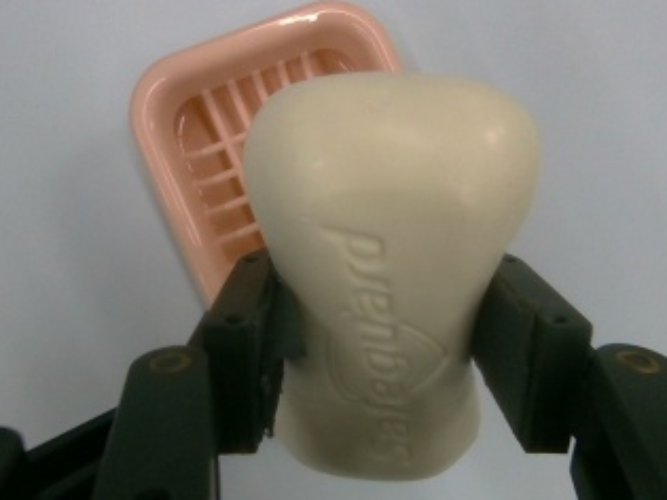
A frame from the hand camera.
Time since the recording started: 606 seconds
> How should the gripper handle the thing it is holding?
Hold the soap firmly at its narrow middle, but don't squeeze so hard that it dents or slips out.
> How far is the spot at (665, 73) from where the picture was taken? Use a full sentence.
The spot at (665, 73) has a depth from the camera of 19.5 cm.
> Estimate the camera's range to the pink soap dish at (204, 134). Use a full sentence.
The pink soap dish at (204, 134) is at a depth of 15.5 cm.
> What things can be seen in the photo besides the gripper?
A bar of soap and a soap dish
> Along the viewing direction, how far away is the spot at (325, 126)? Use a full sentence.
The z-distance from the camera to the spot at (325, 126) is 7.6 cm.
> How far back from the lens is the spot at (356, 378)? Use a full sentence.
Measured from the camera, the spot at (356, 378) is 8.8 cm away.
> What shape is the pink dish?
A rectangle with rounded corners
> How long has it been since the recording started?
606 seconds
